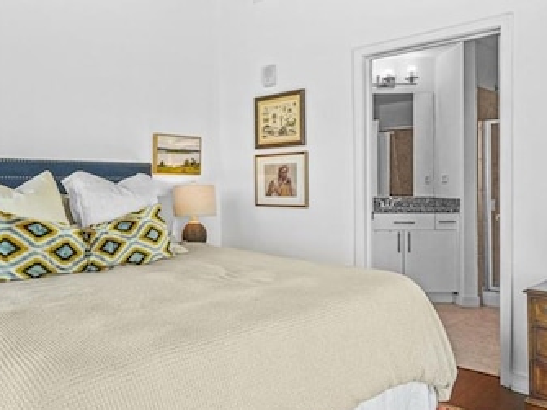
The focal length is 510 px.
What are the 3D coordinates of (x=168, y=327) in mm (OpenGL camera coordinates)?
(-326, -377, -1553)

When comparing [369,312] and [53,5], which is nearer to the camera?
[369,312]

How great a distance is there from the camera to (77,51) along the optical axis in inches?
145

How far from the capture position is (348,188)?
396cm

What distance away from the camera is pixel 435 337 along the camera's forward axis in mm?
2326

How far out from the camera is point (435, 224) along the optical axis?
17.4 feet

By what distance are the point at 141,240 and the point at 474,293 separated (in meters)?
3.61

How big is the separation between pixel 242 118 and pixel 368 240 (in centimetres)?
158

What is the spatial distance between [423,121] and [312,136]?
6.91ft

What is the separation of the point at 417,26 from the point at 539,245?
1595 mm

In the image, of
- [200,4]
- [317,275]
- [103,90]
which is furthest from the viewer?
[200,4]

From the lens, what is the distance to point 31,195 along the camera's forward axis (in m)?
2.65

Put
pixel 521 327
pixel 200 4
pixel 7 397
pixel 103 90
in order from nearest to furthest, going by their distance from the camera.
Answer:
pixel 7 397 → pixel 521 327 → pixel 103 90 → pixel 200 4

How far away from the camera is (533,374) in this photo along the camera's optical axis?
266cm

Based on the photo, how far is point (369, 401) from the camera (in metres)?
2.08

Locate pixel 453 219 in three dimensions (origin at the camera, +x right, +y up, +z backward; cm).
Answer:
(175, -15, -534)

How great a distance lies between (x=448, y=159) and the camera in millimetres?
5514

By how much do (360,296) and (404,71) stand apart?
4.30 m

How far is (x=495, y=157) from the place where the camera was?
5439 millimetres

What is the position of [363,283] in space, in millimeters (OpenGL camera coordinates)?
(373, -335, -2258)

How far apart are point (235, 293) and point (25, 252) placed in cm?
107

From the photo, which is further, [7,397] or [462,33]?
[462,33]

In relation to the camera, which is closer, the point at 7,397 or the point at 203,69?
the point at 7,397
